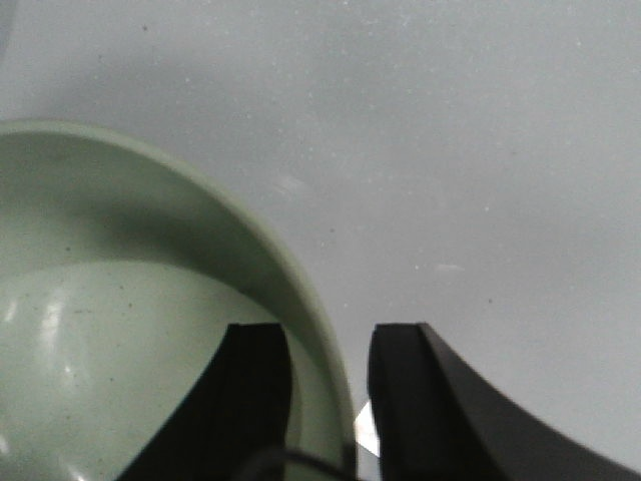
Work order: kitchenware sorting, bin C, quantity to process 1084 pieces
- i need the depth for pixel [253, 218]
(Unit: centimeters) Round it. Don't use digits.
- Sixteen centimetres.
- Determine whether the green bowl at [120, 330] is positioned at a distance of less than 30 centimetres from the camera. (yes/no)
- Yes.
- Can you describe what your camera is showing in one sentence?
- A close view from above shows part of a pale green, round dish with a raised rim on a grey speckled surface, with two dark, blurry gripper fingers at the bottom edge.
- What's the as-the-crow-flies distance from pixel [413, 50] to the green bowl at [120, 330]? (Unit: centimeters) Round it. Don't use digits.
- Twelve centimetres.
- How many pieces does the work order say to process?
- 1084 pieces
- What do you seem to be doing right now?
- I seem to be about to grasp the rim of a dish, or to have just let go of it.
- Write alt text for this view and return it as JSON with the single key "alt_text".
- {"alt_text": "Dark gripper fingers on either side of the rim of a pale green round dish on a grey surface"}
